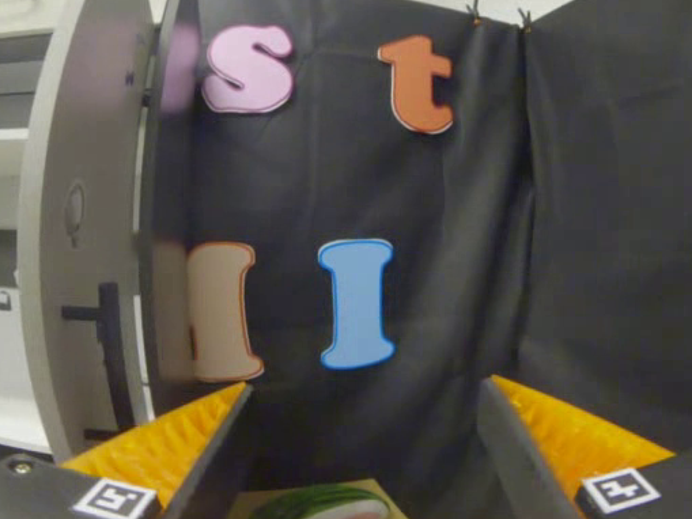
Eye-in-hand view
(1) Find the depth of point (147,182).
Solution: 42.4 centimeters
(2) How far does point (344,461) lie from the point of view of this shot?
Solution: 88.5 centimeters
(3) Give me the range from the camera to point (84,410).
Solution: 23.6 centimeters
(4) Which is closer: point (651,466), point (544,159)?
Solution: Point (651,466)
(5) Depth estimate for point (203,277), please.
Solution: 78.7 centimeters
(6) At what distance from the camera does point (22,101) appear?
Solution: 60.2 centimeters
(7) Any idea how far point (544,159) is from point (344,461)?
Solution: 93.5 centimeters
